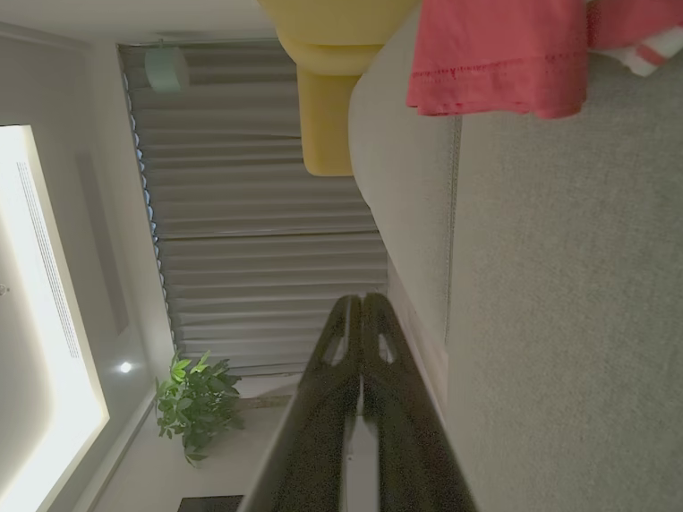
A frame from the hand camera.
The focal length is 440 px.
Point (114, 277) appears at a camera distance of 3.76 meters.
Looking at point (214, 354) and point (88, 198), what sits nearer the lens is point (88, 198).
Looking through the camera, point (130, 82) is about 3.55 meters away.
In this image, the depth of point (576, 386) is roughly 0.20 meters.
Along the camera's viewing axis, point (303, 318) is 4.26 meters out.
